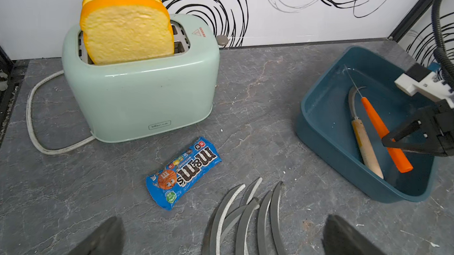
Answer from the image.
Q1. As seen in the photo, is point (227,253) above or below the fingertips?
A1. below

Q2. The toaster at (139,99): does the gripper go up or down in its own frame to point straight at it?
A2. down

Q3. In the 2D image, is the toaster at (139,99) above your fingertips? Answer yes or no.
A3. yes

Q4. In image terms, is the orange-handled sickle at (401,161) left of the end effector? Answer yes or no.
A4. no

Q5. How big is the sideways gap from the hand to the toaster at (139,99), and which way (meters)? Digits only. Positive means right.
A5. -0.122

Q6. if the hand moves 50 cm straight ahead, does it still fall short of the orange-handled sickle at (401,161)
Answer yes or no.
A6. no

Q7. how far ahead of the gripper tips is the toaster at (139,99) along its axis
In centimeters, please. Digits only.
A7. 22.3

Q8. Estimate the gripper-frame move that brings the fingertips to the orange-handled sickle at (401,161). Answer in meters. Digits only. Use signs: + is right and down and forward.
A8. (0.306, 0.168, 0.226)

